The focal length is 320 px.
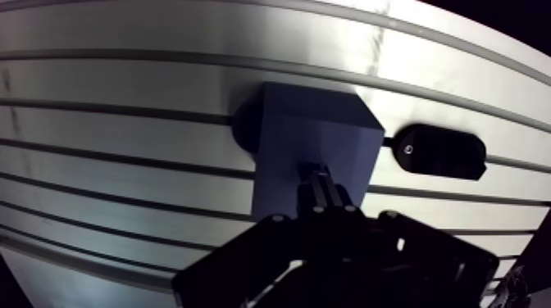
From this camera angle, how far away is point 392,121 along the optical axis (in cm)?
25.0

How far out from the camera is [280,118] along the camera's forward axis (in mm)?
178

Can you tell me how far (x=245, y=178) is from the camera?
0.283 metres

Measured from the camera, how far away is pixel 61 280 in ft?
1.200

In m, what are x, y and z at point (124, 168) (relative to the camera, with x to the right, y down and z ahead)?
(-0.134, 0.011, 0.281)

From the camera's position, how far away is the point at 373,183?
280 millimetres

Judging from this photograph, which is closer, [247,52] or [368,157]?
[368,157]

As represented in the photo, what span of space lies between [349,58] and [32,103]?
0.985 feet

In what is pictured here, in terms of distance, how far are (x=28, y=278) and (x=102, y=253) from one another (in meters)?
0.198

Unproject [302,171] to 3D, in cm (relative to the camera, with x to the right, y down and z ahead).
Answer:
(2.4, 0.9, 19.3)

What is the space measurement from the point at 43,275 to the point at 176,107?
0.363 m

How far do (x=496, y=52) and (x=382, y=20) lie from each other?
0.118 meters

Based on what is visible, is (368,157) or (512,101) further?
(512,101)

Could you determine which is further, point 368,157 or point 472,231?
point 472,231

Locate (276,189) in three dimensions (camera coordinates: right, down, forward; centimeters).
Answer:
(0.8, 2.1, 20.1)

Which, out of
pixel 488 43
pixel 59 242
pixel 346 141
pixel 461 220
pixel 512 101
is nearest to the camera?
pixel 346 141

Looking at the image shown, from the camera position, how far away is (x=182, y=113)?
25.8cm

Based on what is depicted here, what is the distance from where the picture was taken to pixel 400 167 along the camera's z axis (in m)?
0.272

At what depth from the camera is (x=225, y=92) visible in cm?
24.3

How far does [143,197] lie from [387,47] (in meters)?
0.262

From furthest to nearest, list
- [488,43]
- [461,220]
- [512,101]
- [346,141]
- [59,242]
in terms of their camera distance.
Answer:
1. [59,242]
2. [461,220]
3. [512,101]
4. [488,43]
5. [346,141]

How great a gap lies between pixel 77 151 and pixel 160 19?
0.161m

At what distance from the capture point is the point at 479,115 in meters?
0.242
